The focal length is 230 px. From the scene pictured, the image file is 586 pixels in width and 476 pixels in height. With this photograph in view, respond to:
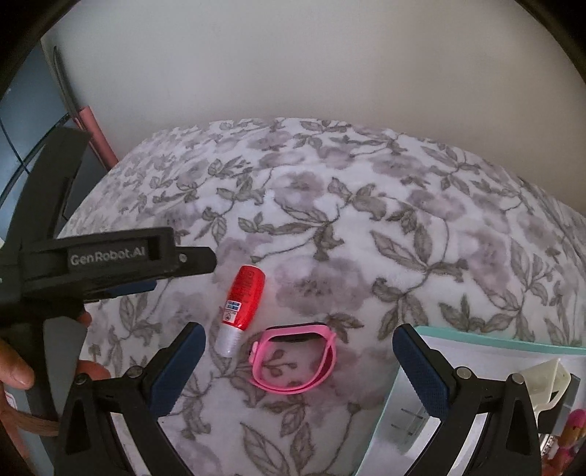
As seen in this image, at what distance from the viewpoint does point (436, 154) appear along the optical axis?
24.7cm

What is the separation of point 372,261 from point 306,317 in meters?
0.07

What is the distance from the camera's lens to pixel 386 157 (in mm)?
254

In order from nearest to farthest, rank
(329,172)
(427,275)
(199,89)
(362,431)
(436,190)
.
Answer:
(362,431)
(427,275)
(436,190)
(329,172)
(199,89)

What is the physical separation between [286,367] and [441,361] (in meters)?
0.11

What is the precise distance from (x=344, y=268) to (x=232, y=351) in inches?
4.36

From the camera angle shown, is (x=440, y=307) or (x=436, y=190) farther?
(x=436, y=190)

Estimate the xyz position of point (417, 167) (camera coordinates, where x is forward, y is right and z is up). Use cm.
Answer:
(23.7, 15.1, 11.4)

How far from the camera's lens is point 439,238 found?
0.18m

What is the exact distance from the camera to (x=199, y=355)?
9.7 cm

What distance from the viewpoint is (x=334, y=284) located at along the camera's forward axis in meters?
0.18

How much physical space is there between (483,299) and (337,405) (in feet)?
0.48

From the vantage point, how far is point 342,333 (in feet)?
0.51

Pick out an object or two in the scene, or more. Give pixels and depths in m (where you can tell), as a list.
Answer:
- red tube (240, 308): 0.162 m
- pink pole (97, 136)
- plain wall (293, 66): 0.307 m
- pink band (295, 361)

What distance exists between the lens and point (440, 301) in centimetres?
15.0

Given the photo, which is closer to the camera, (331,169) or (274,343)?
(274,343)

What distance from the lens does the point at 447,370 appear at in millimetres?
63

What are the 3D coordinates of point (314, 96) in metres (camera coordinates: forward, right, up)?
(0.346, 0.033, 0.306)
